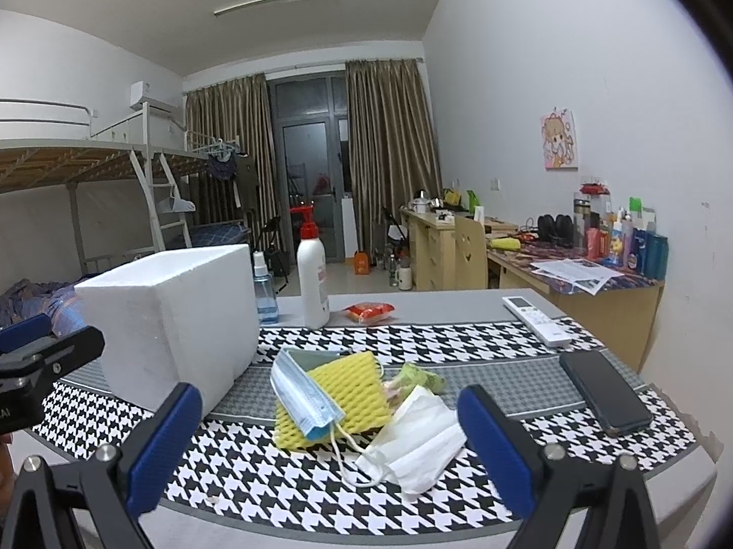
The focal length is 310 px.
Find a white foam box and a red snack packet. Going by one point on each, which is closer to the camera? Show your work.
White foam box: pixel (175, 316), depth ≈ 26.3 cm
Red snack packet: pixel (363, 312), depth ≈ 52.2 cm
Compare the depths: 26.3 < 52.2
Closer: white foam box
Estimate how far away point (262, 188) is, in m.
3.821
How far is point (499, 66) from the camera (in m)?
1.429
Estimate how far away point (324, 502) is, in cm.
20.4
